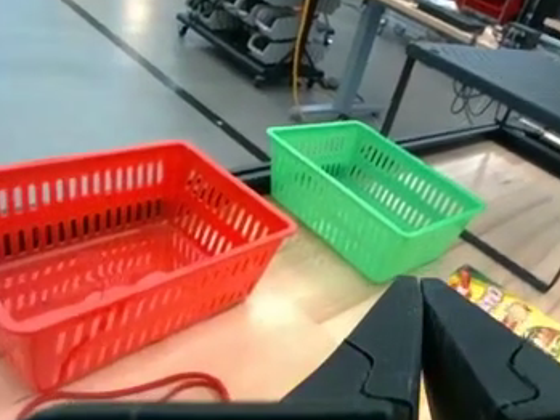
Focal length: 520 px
Please tell me the depth of the spot at (x=103, y=167) as seen from the camera.
The range from the camera to the spot at (x=103, y=167) is 32.6 centimetres.
Estimate the camera's range to the spot at (x=438, y=7).
From where the picture was taken, the spot at (x=438, y=7) is about 227.0 centimetres away.
Which one is less deep in the scene, the spot at (x=350, y=113) or the spot at (x=294, y=311)?
Of the spot at (x=350, y=113) and the spot at (x=294, y=311), the camera is closer to the spot at (x=294, y=311).
What's the straight distance from the spot at (x=116, y=36) over to the spot at (x=350, y=113)?
The spot at (x=350, y=113) lies at a distance from the spot at (x=116, y=36) of about 141.3 centimetres.
From the camera's point of view, is the spot at (x=142, y=286) more than 20 centimetres away? Yes or no?
yes
